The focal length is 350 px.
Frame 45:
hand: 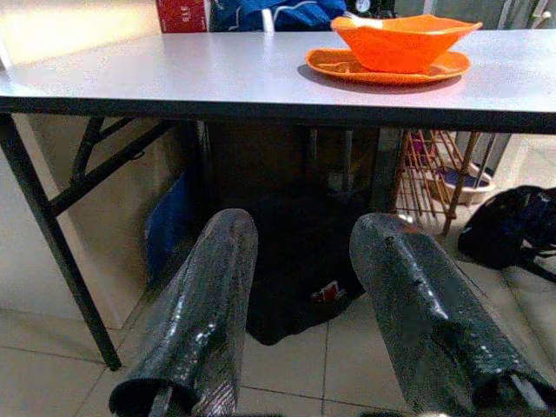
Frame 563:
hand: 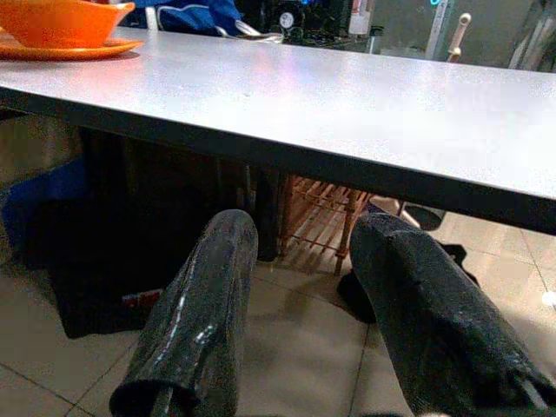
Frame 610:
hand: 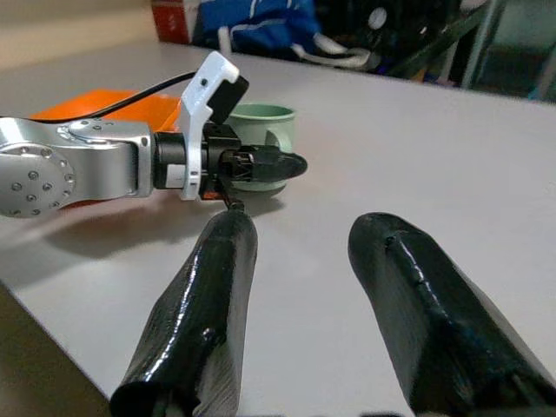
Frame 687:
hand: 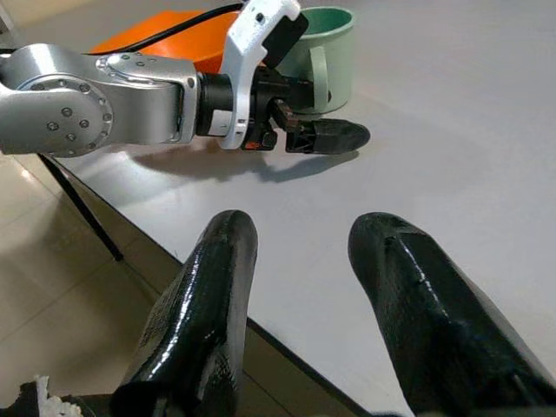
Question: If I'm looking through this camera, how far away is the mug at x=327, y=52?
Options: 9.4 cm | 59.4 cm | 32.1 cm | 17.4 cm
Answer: 32.1 cm

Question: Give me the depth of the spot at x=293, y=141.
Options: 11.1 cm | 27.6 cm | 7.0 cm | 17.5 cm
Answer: 27.6 cm

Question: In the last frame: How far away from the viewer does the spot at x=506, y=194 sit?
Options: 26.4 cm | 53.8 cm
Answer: 26.4 cm

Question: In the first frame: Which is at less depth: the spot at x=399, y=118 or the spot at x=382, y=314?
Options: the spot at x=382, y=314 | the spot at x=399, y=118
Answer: the spot at x=382, y=314

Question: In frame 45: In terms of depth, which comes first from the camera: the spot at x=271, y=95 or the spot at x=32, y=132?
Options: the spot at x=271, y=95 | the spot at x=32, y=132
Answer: the spot at x=271, y=95

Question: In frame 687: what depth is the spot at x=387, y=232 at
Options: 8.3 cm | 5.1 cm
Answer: 8.3 cm

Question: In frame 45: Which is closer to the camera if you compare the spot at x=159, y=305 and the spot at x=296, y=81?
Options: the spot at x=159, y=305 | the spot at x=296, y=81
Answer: the spot at x=159, y=305

